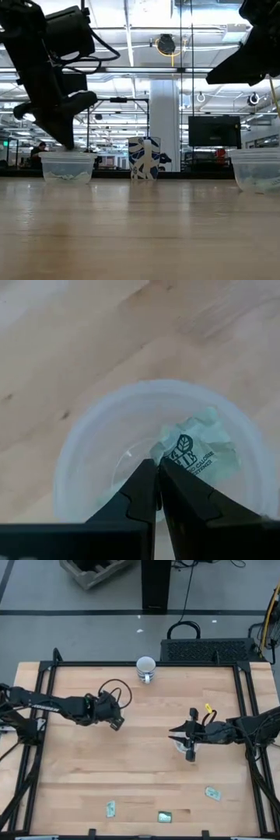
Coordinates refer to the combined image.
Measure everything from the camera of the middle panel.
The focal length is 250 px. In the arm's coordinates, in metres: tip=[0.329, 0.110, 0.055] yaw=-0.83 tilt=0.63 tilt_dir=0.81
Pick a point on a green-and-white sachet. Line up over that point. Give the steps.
Green-and-white sachet: pixel (197, 453)
Going straight down, the gripper lands at: (152, 477)
Offset right in the picture ≈ 0.018 m
Offset up in the picture ≈ 0.005 m
Picture right, in the arm's axes = (cos(yaw), sin(yaw)) = (cos(-0.83), sin(-0.83)) = (0.675, -0.738)
Picture up, in the arm's axes = (-sin(yaw), cos(yaw)) = (0.738, 0.675)
Move = offset right × picture right + offset up × picture up = 0.018 × (0.675, -0.738) + 0.005 × (0.738, 0.675) = (0.016, -0.010) m
Goal = tip + move = (0.329, 0.110) + (0.016, -0.010) = (0.345, 0.100) m
Distance to move = √(0.016² + (-0.010)²) = 0.019 m
Lined up already (within 0.02 m)? 0.019 < 0.02, so yes
